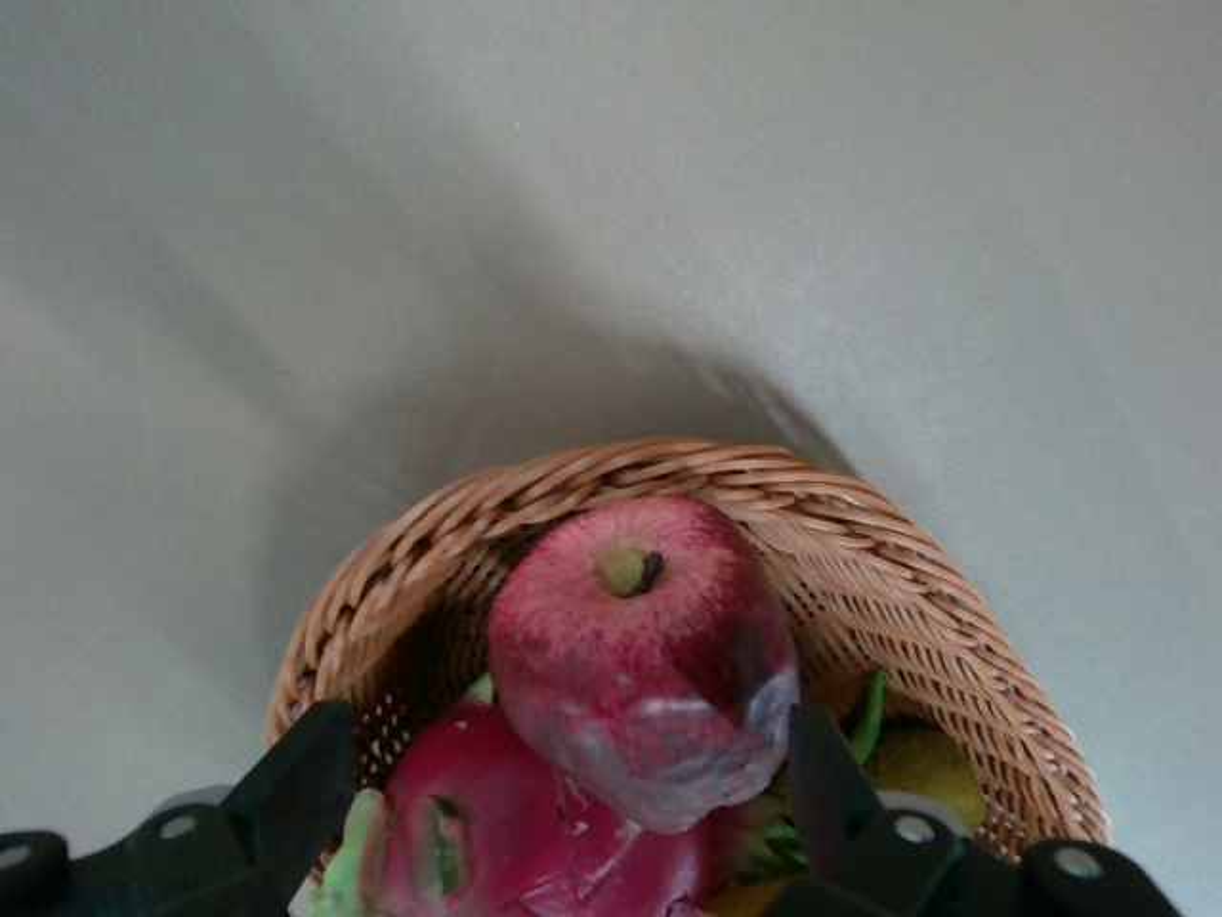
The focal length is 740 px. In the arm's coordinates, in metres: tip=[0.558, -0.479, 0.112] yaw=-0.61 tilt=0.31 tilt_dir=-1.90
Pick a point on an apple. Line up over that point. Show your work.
Apple: at (642, 658)
Going straight down, the gripper lands at: (570, 746)
Offset right in the image: about 0.016 m
Offset up in the image: about 0.020 m
Image right, in the arm's axes = (cos(yaw), sin(yaw)) = (cos(-0.61), sin(-0.61)) = (0.820, -0.573)
Image up, in the arm's axes = (-sin(yaw), cos(yaw)) = (0.573, 0.820)
Move = offset right * image right + offset up * image up = 0.016 * (0.820, -0.573) + 0.020 * (0.573, 0.820) = (0.025, 0.007) m
New position = tip + move = (0.558, -0.479) + (0.025, 0.007) = (0.583, -0.472) m
Length of the move = sqrt(0.025^2 + 0.007^2) = 0.026 m
Lined up before moving (within 0.02 m)? 0.026 >= 0.02, so no
